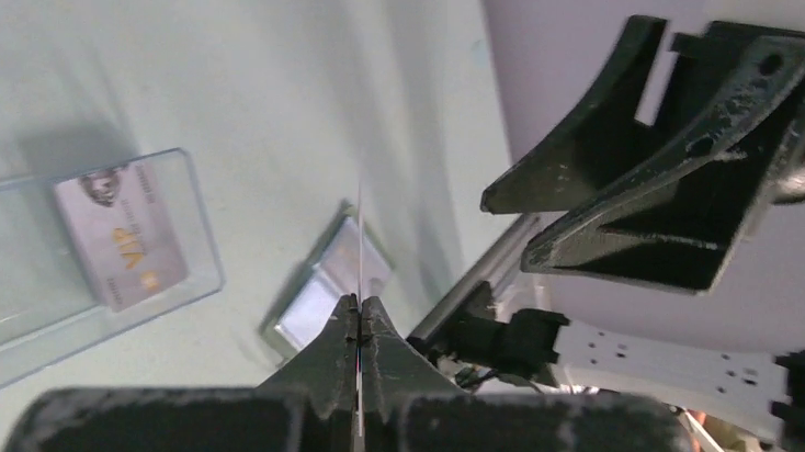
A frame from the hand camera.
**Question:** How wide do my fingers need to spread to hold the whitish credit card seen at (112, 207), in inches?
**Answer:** 2.3

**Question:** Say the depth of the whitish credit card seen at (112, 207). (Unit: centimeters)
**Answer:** 29.0

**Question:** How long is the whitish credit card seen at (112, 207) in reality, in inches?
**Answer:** 3.4

